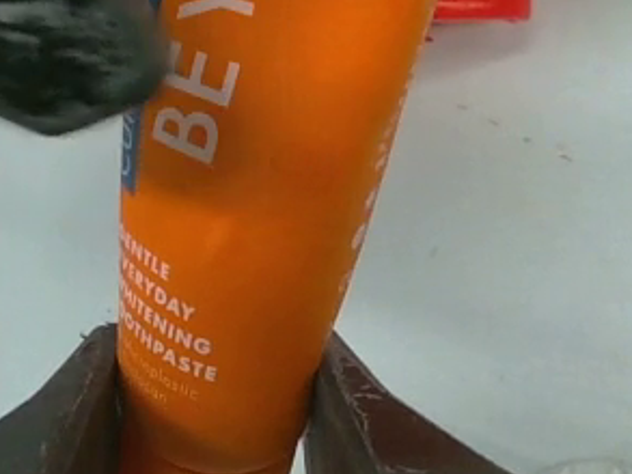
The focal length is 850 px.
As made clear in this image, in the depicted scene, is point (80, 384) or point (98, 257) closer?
point (80, 384)

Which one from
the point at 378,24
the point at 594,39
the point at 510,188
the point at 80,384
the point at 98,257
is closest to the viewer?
the point at 378,24

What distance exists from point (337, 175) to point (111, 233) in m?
0.41

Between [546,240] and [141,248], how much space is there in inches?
9.18

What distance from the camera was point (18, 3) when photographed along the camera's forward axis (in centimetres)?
6.3

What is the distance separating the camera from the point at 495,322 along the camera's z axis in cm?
33.1

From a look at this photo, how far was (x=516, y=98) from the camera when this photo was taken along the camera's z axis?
1.039 ft

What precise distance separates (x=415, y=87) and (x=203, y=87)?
10.37 inches

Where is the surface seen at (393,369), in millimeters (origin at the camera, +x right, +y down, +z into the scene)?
(32, 56, 363)

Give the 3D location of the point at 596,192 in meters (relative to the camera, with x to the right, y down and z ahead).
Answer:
(0.096, -0.015, 0.301)

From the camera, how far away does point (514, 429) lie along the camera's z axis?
1.080 ft

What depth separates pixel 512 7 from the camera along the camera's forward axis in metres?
0.28

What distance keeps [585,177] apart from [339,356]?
0.680 ft

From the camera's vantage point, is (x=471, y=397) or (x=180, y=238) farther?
(x=471, y=397)

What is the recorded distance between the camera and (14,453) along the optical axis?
0.09 meters

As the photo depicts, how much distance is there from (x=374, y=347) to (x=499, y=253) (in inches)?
2.89

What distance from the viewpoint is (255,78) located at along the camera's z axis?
88 millimetres

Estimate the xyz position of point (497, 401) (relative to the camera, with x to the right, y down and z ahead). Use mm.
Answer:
(68, 63, 333)

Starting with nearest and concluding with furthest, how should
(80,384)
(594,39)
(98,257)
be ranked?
(80,384)
(594,39)
(98,257)

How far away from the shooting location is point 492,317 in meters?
0.33

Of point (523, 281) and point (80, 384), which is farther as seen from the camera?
point (523, 281)

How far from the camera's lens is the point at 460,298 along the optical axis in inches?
13.37

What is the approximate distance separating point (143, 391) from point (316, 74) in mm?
53
